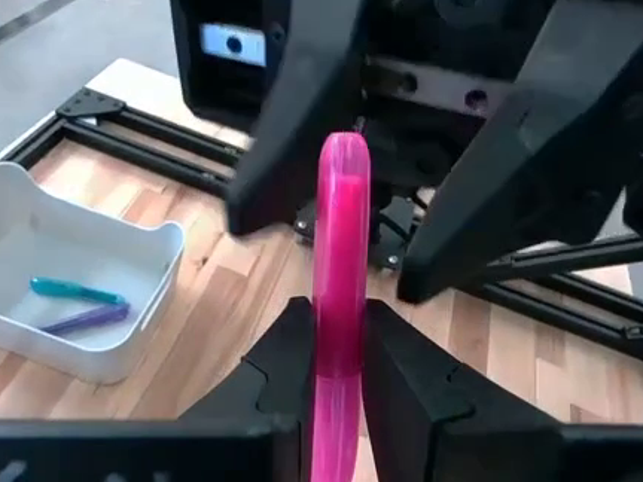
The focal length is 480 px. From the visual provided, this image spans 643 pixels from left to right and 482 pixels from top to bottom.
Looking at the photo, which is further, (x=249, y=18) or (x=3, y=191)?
(x=3, y=191)

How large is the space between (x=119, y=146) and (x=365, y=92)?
1.557ft

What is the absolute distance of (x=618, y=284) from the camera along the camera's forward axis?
59.2 cm

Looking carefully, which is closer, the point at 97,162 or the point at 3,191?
the point at 3,191

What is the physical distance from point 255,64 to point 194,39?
22mm

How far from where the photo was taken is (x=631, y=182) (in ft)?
0.435

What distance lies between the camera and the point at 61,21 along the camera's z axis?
1978 millimetres

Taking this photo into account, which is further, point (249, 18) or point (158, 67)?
point (158, 67)

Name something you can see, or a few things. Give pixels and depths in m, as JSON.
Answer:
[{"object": "white bin", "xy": [29, 268], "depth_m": 0.443}, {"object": "glossy pink plastic marker", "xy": [340, 313], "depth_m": 0.096}]

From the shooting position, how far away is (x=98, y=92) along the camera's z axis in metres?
0.584

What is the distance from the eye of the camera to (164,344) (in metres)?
0.432

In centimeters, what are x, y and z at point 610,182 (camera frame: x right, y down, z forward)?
(6.7, -1.4, 11.4)

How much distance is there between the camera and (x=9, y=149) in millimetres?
500

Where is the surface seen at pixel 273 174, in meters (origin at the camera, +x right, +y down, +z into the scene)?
(-0.009, -0.013, 0.093)

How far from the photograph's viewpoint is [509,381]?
1.610ft

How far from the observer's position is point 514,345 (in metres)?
0.520

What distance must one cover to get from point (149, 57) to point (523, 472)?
2.179 m

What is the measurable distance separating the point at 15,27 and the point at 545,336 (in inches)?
88.04
